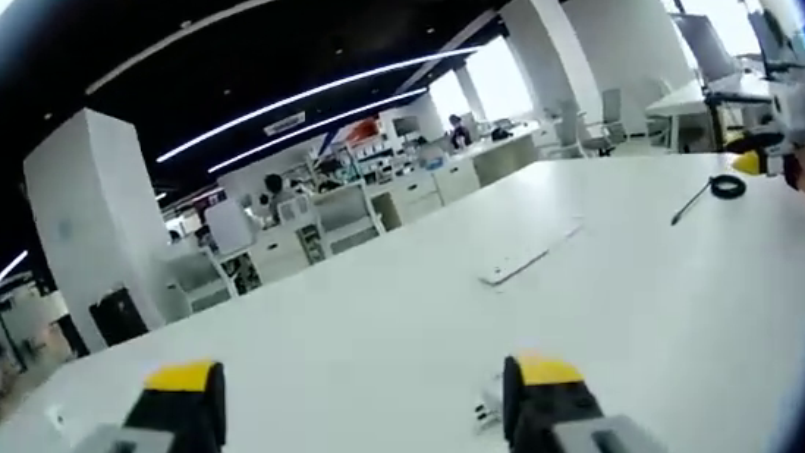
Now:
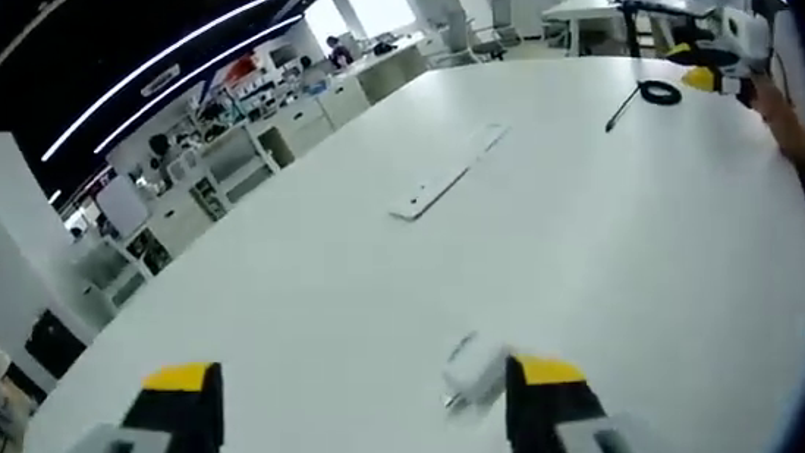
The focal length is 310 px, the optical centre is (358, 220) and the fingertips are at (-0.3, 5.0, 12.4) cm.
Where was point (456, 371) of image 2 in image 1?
[494, 389]
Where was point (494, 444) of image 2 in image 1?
[500, 451]
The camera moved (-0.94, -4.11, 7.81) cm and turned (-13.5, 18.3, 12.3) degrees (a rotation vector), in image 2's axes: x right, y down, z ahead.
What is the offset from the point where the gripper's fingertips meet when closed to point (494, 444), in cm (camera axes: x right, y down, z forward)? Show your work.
Same point in image 1: (500, 451)
Lens distortion: large, but it mostly cancels out here
Corrected for the turn = (500, 451) rotated by (13.5, -18.3, -12.3) degrees = (412, 320)
Shift in y = 320 - 444 = -124 px
Pixels from centre = 320 - 220 = 100 px
Depth = (focal length · move down - pixels from centre · move ahead) / shift = (310 · (-4.11) - 100 · 7.81) / (-124) = (-1274.1 - 781) / (-124) = -2055.1 / (-124) = 16.6 cm
Right of the camera ≈ 10.1 cm
Down from the camera ≈ 16.5 cm
From the fingertips = (right, down, depth) - fingertips = (10.1, 16.5, 16.6) - (-0.3, 5.0, 12.4) = (10.4, 11.5, 4.2) cm
Would closing now pinch that exact spot? no
